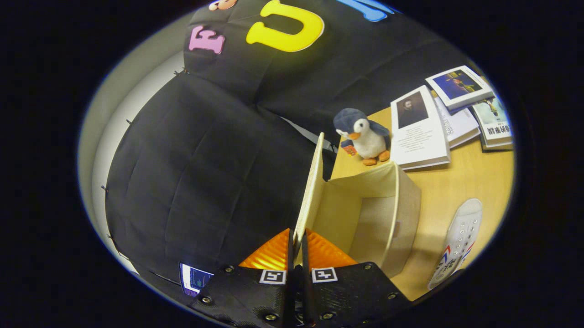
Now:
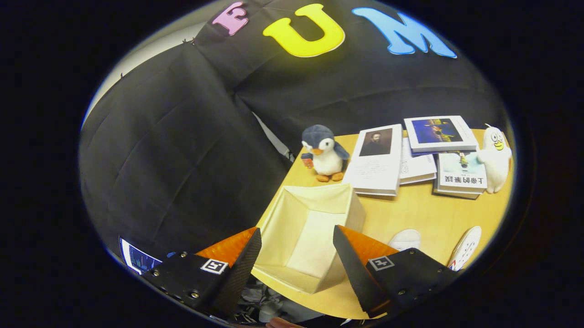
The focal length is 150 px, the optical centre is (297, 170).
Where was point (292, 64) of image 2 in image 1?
[293, 60]
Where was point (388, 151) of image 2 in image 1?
[425, 115]
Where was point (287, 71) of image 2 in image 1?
[292, 68]
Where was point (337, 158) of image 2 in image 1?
[378, 137]
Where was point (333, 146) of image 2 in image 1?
[368, 126]
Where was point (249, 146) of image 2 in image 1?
[290, 149]
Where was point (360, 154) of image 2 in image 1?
[399, 126]
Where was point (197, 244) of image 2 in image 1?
hidden
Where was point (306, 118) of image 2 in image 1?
[334, 106]
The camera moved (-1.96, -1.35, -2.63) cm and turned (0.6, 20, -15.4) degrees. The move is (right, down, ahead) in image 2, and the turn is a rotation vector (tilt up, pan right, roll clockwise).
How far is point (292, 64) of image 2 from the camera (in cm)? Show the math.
Same point in image 1: (293, 60)
Lens distortion: too large to triangulate
Estimated depth ≈ 52.1 cm
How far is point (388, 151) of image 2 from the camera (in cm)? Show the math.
Same point in image 1: (425, 115)
Lens distortion: too large to triangulate
Estimated depth ≈ 38.1 cm
